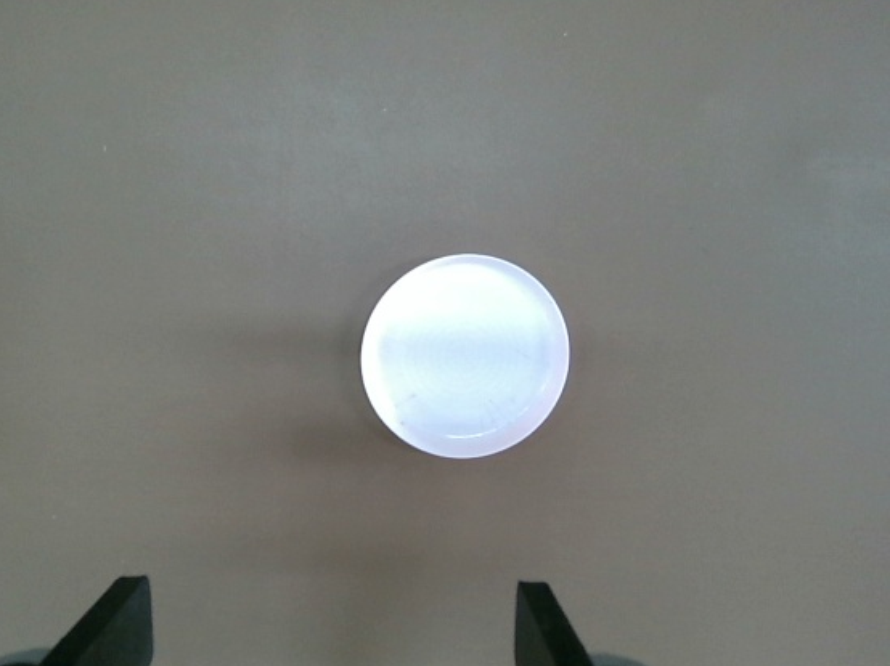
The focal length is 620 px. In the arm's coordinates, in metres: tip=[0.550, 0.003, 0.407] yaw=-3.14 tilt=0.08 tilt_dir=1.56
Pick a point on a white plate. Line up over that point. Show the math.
White plate: pixel (466, 336)
Spot straight below the gripper: (363, 351)
Offset right in the picture ≈ 0.093 m
Offset up in the picture ≈ 0.011 m
Picture right, in the arm's axes = (cos(yaw), sin(yaw)) = (cos(-3.14), sin(-3.14)) = (-1.000, -0.002)
Picture up, in the arm's axes = (-sin(yaw), cos(yaw)) = (0.002, -1.000)
Move = offset right × picture right + offset up × picture up = 0.093 × (-1.000, -0.002) + 0.011 × (0.002, -1.000) = (-0.093, -0.011) m
Target = tip + move = (0.550, 0.003) + (-0.093, -0.011) = (0.457, -0.008) m
Length of the move = √((-0.093)² + (-0.011)²) = 0.094 m
Lined up already (within 0.02 m)? 0.094 ≥ 0.02, so no
